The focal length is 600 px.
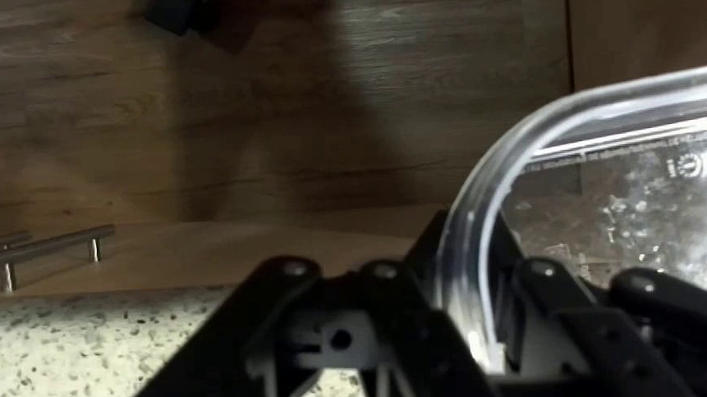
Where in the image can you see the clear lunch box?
(696, 198)

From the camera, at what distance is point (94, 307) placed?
9.31 inches

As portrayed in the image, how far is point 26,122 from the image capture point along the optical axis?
1.119 meters

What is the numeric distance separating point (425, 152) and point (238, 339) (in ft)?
3.202

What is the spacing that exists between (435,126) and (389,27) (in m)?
0.193

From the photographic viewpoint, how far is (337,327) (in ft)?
0.378

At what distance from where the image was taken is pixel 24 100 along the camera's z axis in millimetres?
1117

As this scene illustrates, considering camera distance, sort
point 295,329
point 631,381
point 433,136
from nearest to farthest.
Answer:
point 631,381 → point 295,329 → point 433,136

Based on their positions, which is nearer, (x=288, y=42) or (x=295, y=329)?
(x=295, y=329)

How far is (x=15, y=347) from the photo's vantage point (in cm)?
23.4

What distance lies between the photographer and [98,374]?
232 millimetres

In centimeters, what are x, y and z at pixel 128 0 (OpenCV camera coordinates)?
(-40.8, -36.1, 109.0)

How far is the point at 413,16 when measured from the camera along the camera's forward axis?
105.1 centimetres

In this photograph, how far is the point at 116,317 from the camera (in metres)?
0.232

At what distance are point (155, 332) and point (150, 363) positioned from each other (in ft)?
0.040

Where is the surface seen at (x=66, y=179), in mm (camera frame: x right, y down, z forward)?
(-532, -36, 1116)

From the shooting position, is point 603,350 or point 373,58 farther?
point 373,58

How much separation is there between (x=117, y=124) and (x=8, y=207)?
0.263m
